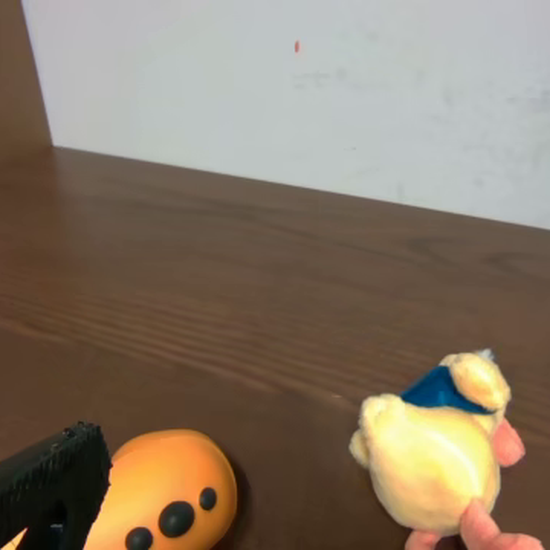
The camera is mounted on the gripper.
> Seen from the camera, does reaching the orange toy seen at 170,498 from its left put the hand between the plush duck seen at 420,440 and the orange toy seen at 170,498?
no
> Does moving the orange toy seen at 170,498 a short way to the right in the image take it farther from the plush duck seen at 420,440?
no
